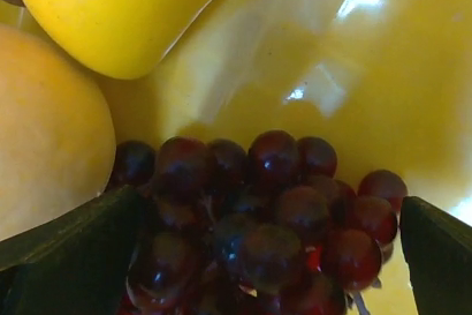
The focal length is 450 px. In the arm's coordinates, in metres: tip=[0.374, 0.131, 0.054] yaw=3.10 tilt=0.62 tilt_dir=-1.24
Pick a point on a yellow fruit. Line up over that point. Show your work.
Yellow fruit: pixel (5, 130)
Going straight down, the gripper lands at: (267, 202)
Offset right in the image ≈ -0.068 m
Offset up in the image ≈ 0.027 m
Image right, in the arm's axes = (cos(yaw), sin(yaw)) = (cos(3.10), sin(3.10)) = (-0.999, 0.042)
Image up, in the arm's axes = (-sin(yaw), cos(yaw)) = (-0.042, -0.999)
Move = offset right × image right + offset up × image up = -0.068 × (-0.999, 0.042) + 0.027 × (-0.042, -0.999) = (0.067, -0.030) m
Goal = tip + move = (0.374, 0.131) + (0.067, -0.030) = (0.441, 0.101) m
Distance to move = √(0.067² + (-0.030)²) = 0.073 m
Lined up before moving (within 0.02 m)? 0.073 ≥ 0.02, so no
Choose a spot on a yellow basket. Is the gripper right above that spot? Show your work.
Yellow basket: pixel (432, 21)
Going straight down, the gripper lands at: (267, 202)
Offset right in the image ≈ 0.047 m
Offset up in the image ≈ 0.059 m
Image right, in the arm's axes = (cos(yaw), sin(yaw)) = (cos(3.10), sin(3.10)) = (-0.999, 0.042)
Image up, in the arm's axes = (-sin(yaw), cos(yaw)) = (-0.042, -0.999)
Move = offset right × image right + offset up × image up = 0.047 × (-0.999, 0.042) + 0.059 × (-0.042, -0.999) = (-0.049, -0.057) m
Goal = tip + move = (0.374, 0.131) + (-0.049, -0.057) = (0.325, 0.074) m
Distance to move = √((-0.049)² + (-0.057)²) = 0.075 m
Lined up (within 0.02 m)? 0.075 ≥ 0.02, so no
